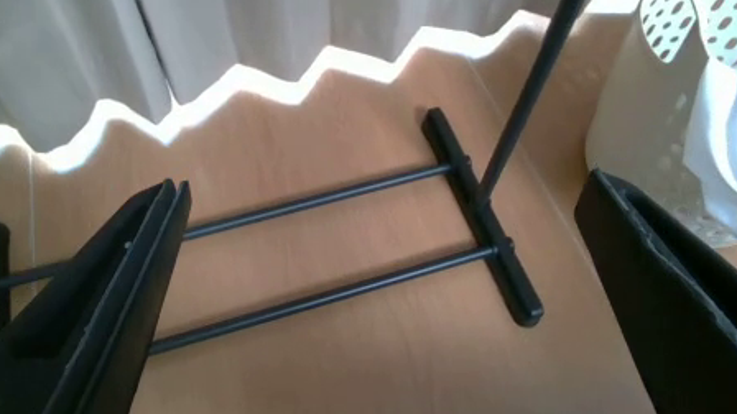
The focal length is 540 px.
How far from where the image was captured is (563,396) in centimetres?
76.1

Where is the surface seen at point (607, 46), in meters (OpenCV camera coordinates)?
(0.497, -0.335, 1.140)

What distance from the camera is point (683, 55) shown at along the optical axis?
653mm

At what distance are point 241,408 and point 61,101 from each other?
57.2 centimetres

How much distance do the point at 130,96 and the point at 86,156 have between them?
140 mm

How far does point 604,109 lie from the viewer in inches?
34.53

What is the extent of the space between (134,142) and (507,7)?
2.471 feet

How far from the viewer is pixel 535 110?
40.70 inches

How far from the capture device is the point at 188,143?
95.1 cm

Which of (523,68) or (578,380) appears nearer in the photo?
(578,380)

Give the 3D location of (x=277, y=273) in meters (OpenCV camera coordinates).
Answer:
(-0.143, 0.103, 0.833)

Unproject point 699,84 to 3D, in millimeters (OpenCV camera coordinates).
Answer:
(377, -140, 627)

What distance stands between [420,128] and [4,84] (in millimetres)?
677

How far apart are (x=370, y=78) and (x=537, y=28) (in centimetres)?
37.4

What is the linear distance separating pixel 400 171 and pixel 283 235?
0.772 ft

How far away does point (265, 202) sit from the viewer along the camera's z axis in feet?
2.94

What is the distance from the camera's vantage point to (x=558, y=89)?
1070mm

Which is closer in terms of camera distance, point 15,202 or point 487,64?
point 15,202

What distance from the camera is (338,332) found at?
79.1cm

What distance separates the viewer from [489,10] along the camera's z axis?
1.05m

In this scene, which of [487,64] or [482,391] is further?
[487,64]
